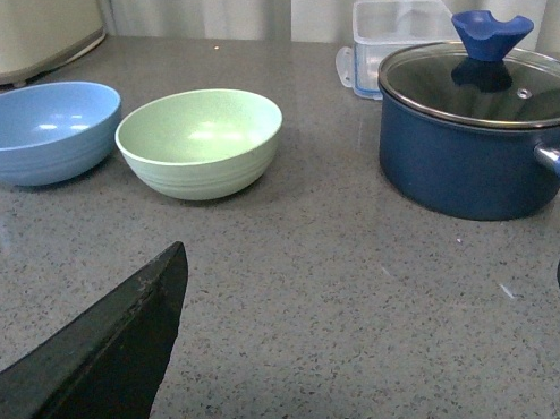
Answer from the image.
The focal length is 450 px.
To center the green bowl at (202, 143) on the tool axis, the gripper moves 124 mm left and 130 mm down.
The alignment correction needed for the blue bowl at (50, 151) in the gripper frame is 216 mm left and 96 mm down.
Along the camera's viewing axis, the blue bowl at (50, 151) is 336 mm out.
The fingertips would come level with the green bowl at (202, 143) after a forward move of 290 mm.
